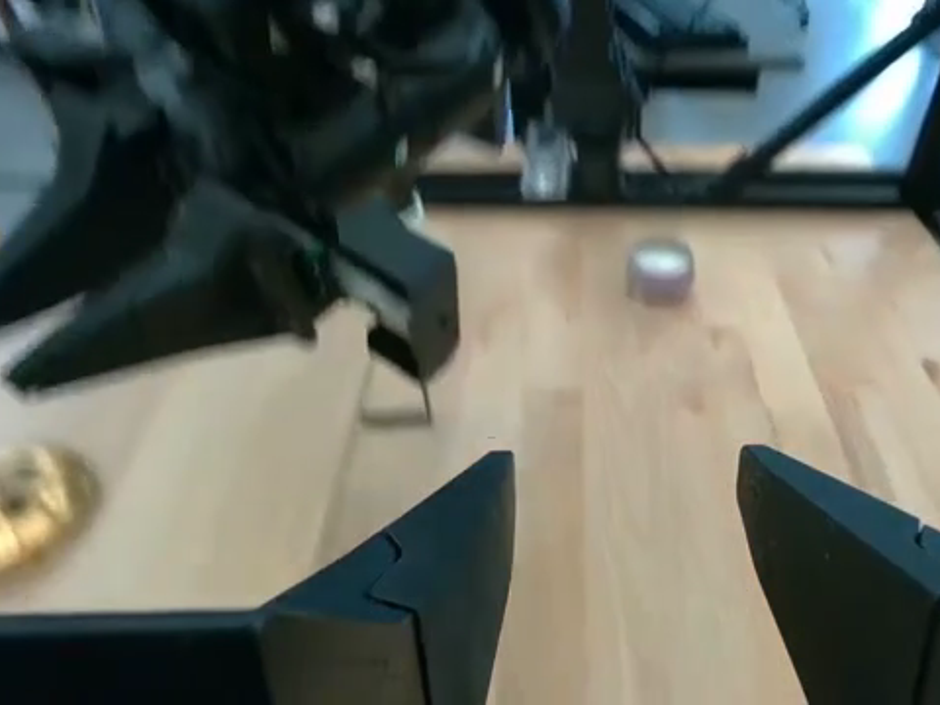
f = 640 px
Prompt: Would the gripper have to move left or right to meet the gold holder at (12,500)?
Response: Relative to the end effector, the gold holder at (12,500) falls on the left.

